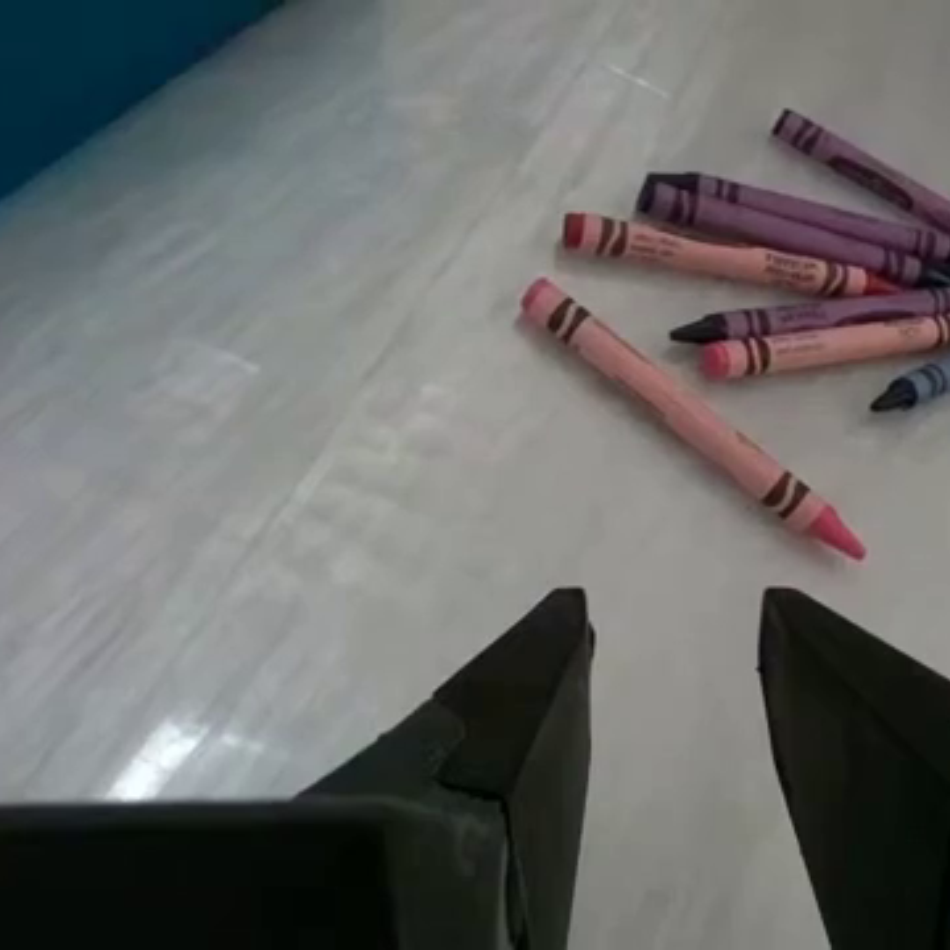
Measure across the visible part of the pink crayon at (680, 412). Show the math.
Actual span ≈ 9.3 cm
Endpoints: (525, 292), (865, 556)
Span in pixels = √((865 − 525)² + (556 − 292)²) = 430 px
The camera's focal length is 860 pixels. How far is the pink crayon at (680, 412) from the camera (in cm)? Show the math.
Distance from the camera = focal length × actual span / span in pixels = 860 × 9.3 / 430 = 18.6 cm
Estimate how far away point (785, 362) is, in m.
0.200
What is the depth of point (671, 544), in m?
0.172
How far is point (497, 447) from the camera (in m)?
0.170
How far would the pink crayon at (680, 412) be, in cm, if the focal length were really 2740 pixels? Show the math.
Distance from the camera = focal length × actual span / span in pixels = 2740 × 9.3 / 430 = 59.3 cm
